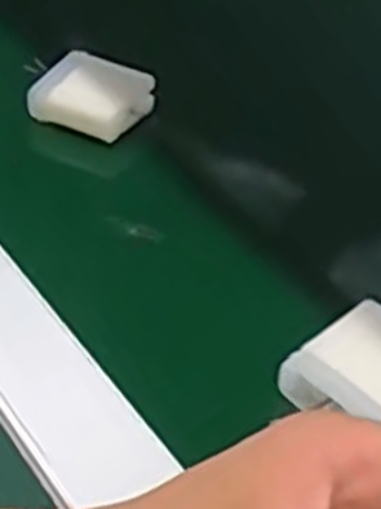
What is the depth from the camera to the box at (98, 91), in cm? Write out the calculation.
Edge pixels: (39, 77), (150, 113)
True span across the view ~ 5.7 cm
Span in the image = sqrt((150 - 39)**2 + (113 - 77)**2) = 117 px
Focal length ~ 1000 px
Distance from the camera = focal length * true span / span in the image = 1000 * 5.7 / 117 = 48.7 cm
